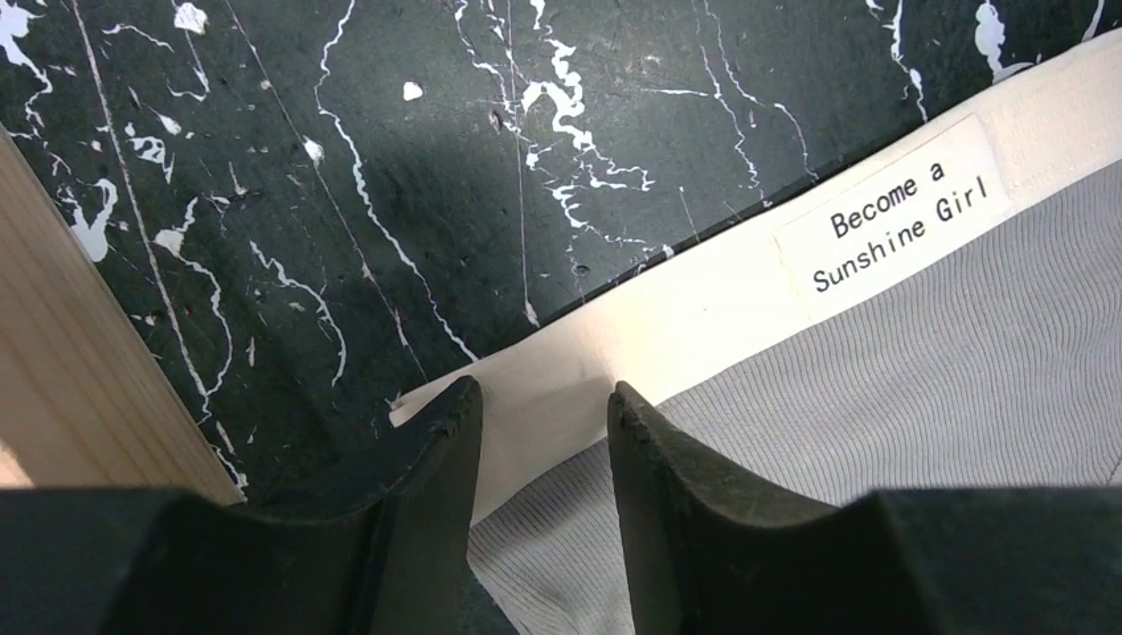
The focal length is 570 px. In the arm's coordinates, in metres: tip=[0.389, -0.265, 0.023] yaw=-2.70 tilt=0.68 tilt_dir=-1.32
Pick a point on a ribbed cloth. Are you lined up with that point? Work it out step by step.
Ribbed cloth: at (948, 386)
Spot straight below the gripper: (539, 385)
Offset right in the image ≈ 0.127 m
Offset up in the image ≈ -0.007 m
Image right, in the arm's axes = (cos(yaw), sin(yaw)) = (cos(-2.70), sin(-2.70)) = (-0.904, -0.427)
Image up, in the arm's axes = (-sin(yaw), cos(yaw)) = (0.427, -0.904)
Move = offset right * image right + offset up * image up = 0.127 * (-0.904, -0.427) + (-0.007) * (0.427, -0.904) = (-0.118, -0.048) m
Goal = tip + move = (0.389, -0.265) + (-0.118, -0.048) = (0.271, -0.313) m
Length of the move = sqrt((-0.118)^2 + (-0.048)^2) = 0.127 m
Lined up (within 0.02 m)? 0.127 >= 0.02, so no
